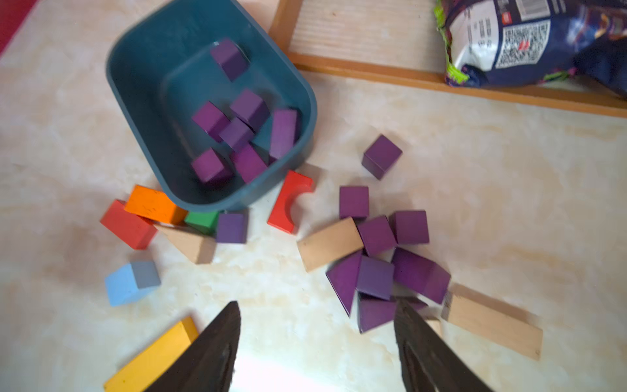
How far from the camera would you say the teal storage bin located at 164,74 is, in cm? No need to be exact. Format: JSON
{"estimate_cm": 31}
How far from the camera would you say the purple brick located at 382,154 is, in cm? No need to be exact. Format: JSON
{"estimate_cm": 23}
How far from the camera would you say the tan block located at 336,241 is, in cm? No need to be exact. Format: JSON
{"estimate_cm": 21}
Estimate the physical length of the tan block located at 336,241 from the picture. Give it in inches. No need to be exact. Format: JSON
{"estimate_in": 2}
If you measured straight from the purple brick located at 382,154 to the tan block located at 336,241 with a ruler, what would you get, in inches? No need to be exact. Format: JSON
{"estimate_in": 4}
